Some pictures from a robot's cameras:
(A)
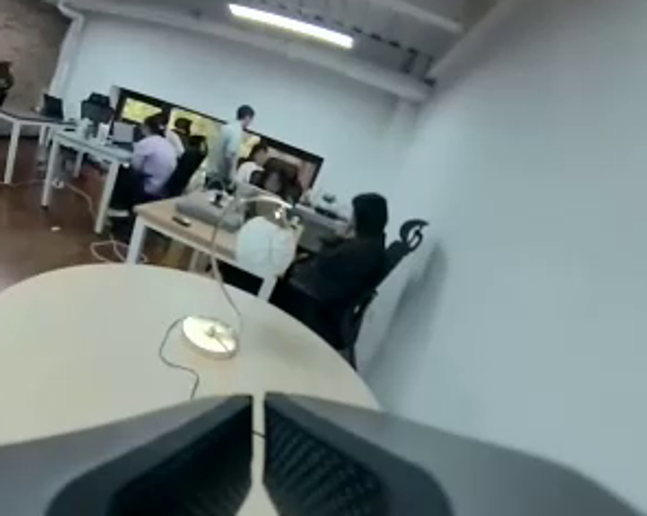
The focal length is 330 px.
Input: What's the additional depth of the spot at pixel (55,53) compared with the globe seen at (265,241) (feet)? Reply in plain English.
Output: Around 9.6 ft deeper.
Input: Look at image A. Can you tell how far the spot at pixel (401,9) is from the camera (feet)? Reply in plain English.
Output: Approximately 7.2 ft.
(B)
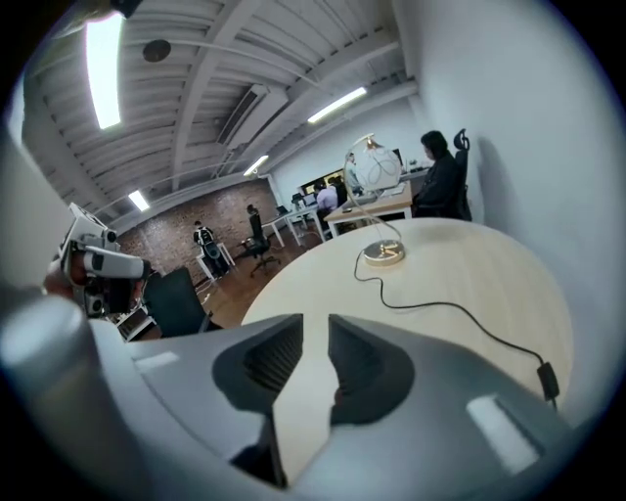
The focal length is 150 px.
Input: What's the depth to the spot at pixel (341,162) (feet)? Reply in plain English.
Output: Somewhere near 12.1 ft.
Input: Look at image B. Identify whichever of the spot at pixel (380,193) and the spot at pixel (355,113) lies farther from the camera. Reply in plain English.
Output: The spot at pixel (355,113), I'd say.
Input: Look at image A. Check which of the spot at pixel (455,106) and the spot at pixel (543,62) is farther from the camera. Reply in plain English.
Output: The spot at pixel (455,106).
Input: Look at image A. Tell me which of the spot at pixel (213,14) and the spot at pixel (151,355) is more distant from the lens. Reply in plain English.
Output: It would be the spot at pixel (213,14).
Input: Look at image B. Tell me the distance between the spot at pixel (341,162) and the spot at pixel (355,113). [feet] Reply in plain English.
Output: Just about 4.5 ft.
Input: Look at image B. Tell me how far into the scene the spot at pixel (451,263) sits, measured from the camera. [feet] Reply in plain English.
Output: Roughly 1.1 ft.
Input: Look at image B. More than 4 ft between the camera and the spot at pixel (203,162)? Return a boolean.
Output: True
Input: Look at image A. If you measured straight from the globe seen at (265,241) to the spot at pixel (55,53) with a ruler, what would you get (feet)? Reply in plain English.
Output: Close to 19.4 ft.
